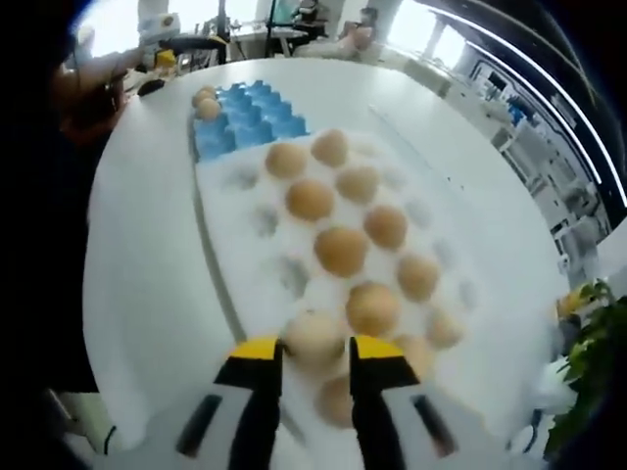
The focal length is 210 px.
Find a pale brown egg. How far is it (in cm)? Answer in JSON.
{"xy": [310, 196], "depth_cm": 16.7}
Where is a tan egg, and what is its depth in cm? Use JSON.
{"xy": [340, 247], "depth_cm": 14.9}
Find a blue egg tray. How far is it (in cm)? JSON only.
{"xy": [256, 117], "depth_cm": 23.7}
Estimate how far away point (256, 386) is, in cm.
6.3
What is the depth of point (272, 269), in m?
0.150
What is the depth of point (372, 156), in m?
0.230
